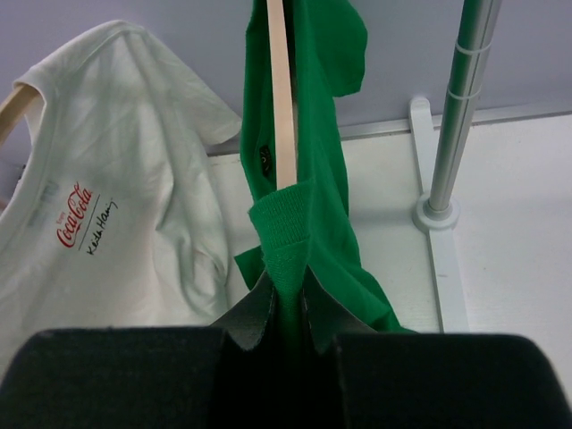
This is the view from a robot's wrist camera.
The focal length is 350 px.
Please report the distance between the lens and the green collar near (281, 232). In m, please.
About 0.108 m
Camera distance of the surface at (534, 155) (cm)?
About 48.8 cm
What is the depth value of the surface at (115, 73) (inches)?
About 14.9 in
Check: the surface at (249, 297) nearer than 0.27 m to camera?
Yes
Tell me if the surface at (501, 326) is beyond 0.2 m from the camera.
Yes
